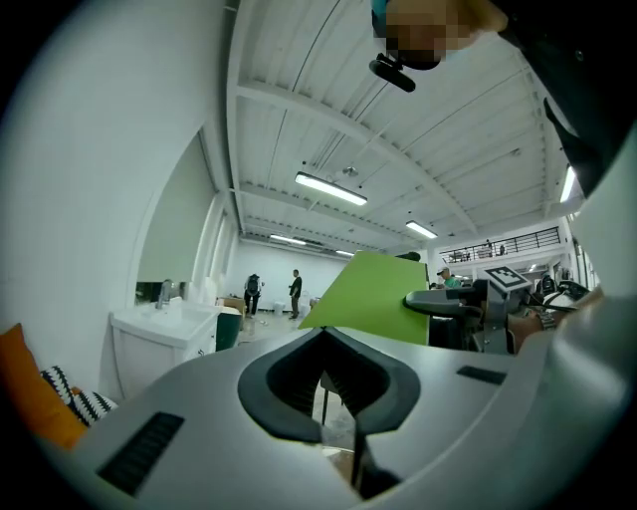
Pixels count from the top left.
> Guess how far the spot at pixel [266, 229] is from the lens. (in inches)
roughly 175.4 inches
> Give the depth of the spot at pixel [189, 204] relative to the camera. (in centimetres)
roughly 146.9 centimetres
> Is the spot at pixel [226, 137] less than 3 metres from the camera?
yep
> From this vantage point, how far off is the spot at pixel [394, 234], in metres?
roughly 3.924 metres
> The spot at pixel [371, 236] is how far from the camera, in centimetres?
roughly 445.6 centimetres
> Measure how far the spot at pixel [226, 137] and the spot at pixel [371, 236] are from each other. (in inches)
roughly 167.1 inches
